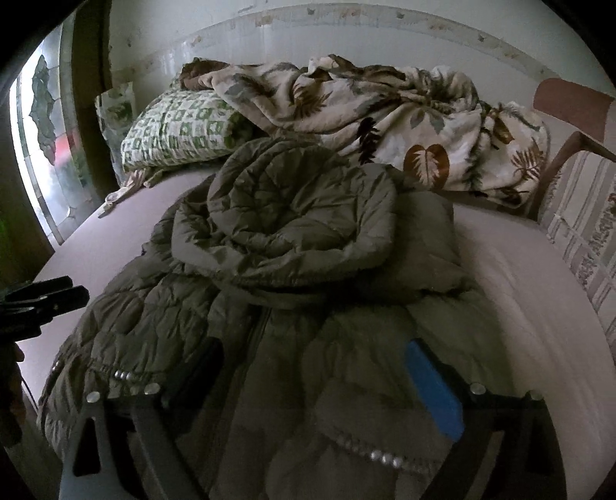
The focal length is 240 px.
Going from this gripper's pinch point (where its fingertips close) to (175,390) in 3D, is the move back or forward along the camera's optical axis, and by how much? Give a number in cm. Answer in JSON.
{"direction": "back", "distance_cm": 6.0}

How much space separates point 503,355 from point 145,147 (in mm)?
893

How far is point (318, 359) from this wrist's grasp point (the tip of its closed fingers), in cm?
7.6

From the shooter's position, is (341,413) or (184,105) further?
(184,105)

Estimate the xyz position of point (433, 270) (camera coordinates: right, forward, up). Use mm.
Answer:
(134, 239, 0)

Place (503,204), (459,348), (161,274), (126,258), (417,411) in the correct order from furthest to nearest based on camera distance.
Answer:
1. (503,204)
2. (126,258)
3. (161,274)
4. (459,348)
5. (417,411)

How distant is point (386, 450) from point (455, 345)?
120mm

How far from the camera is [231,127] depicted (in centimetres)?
45.7

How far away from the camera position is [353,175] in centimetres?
30.7

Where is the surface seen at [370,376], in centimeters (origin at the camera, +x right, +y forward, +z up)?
(4.8, 17.8, -8.8)

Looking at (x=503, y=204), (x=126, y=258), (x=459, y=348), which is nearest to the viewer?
(x=459, y=348)

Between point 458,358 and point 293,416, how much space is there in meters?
0.15

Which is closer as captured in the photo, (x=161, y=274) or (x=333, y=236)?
(x=333, y=236)

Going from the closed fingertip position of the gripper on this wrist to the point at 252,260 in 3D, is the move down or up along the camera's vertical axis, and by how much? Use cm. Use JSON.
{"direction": "up", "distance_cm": 4.5}

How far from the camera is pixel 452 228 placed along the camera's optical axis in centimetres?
28.7

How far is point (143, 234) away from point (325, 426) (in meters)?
0.48

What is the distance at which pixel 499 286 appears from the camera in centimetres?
28.4

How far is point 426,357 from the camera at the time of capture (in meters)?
0.10

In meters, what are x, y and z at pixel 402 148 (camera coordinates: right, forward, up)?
(0.206, 0.462, 0.279)

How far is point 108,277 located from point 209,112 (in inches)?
17.05

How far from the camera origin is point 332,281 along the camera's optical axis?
0.729 ft

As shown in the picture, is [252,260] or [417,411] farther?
[252,260]

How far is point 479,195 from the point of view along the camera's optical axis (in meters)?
0.45

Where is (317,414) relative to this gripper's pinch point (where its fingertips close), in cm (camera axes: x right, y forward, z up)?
(0.3, 2.6, -7.2)

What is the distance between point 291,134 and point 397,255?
1.327ft

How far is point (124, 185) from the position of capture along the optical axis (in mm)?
560

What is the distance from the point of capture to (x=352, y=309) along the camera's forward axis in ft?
0.77
